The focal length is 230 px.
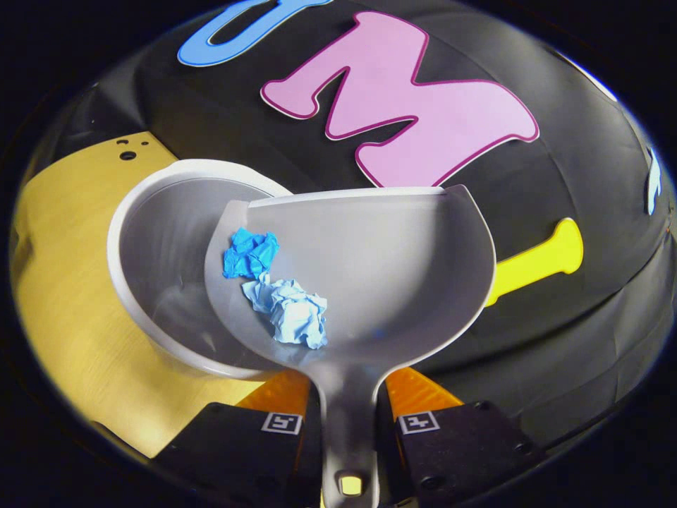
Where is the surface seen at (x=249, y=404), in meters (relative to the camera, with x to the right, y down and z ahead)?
(-0.042, 0.078, 0.076)

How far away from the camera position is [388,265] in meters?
0.162

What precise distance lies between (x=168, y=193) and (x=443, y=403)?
0.252m

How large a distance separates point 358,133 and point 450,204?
0.604ft

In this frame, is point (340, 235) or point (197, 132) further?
point (197, 132)

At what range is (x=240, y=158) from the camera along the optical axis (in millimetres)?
353

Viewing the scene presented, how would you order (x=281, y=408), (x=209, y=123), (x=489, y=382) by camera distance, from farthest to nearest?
1. (x=489, y=382)
2. (x=209, y=123)
3. (x=281, y=408)

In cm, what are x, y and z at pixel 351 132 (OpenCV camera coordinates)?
(1.7, -18.8, 26.9)

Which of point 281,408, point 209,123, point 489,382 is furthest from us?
point 489,382

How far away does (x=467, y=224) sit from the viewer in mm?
154

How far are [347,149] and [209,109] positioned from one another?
0.973ft

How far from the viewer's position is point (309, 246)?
0.173 meters

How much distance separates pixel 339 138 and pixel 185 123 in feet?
1.213

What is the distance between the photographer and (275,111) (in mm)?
270

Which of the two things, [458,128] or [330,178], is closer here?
[458,128]

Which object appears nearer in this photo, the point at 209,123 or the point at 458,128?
the point at 458,128

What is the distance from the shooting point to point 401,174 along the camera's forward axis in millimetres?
290

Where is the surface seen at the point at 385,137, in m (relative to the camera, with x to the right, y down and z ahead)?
(0.061, -0.176, 0.261)

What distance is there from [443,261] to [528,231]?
0.942ft

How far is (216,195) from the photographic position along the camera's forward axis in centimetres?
19.1

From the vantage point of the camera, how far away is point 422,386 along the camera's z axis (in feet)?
0.292

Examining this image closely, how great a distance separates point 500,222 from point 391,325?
29.6cm

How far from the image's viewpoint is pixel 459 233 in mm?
158
